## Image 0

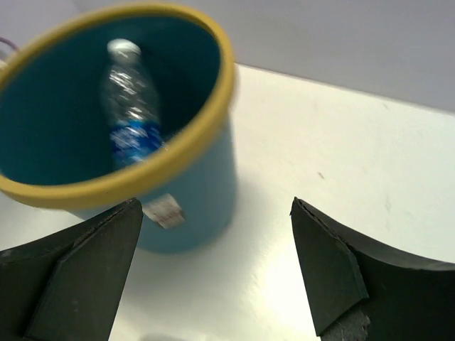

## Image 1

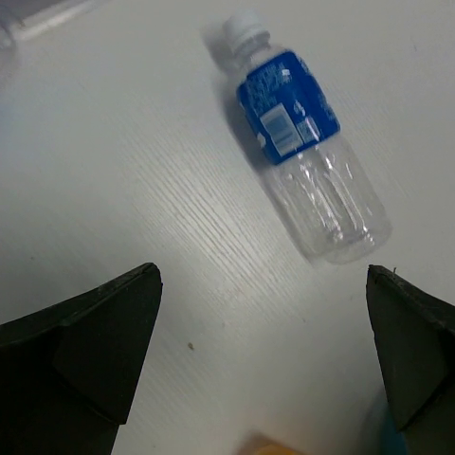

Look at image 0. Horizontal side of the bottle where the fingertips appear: right
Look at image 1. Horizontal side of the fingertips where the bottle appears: right
